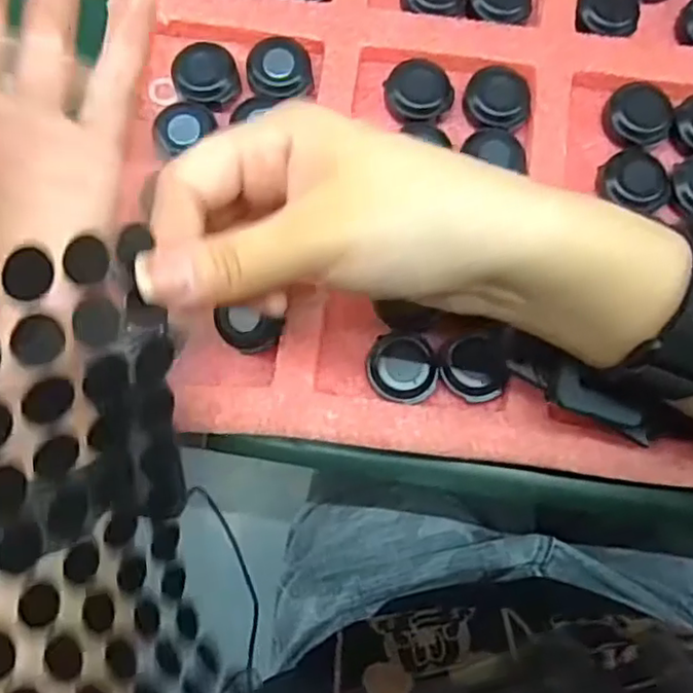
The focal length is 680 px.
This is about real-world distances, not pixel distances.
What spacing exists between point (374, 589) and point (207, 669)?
0.758 ft

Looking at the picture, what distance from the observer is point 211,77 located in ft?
1.00

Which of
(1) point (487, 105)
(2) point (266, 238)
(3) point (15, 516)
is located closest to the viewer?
(3) point (15, 516)

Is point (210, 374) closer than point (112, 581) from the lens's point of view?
No

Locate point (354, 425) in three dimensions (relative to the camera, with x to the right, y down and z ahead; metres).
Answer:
(0.003, 0.032, 0.277)

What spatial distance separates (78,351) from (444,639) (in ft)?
0.79

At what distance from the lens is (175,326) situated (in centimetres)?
18.8

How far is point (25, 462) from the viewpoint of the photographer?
15.3 cm

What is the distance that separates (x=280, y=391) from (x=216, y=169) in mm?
117

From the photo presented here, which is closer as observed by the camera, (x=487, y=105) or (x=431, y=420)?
(x=431, y=420)

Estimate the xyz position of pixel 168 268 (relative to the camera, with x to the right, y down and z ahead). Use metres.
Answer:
(-0.045, -0.020, 0.173)

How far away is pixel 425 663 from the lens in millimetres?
312

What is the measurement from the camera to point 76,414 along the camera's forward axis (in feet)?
0.54

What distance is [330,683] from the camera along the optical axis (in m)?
0.30

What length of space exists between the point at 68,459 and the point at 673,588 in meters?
0.42

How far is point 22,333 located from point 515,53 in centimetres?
25.8

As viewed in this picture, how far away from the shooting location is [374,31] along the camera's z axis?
0.31 m

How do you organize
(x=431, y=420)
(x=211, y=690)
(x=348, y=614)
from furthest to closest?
1. (x=348, y=614)
2. (x=431, y=420)
3. (x=211, y=690)

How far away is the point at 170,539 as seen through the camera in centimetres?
20.7

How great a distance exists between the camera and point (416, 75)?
30.6 cm

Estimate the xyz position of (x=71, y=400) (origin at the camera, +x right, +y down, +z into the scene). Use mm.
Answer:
(-65, 13, 161)

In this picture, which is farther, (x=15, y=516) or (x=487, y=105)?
(x=487, y=105)

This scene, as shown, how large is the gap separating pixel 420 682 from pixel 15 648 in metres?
0.20
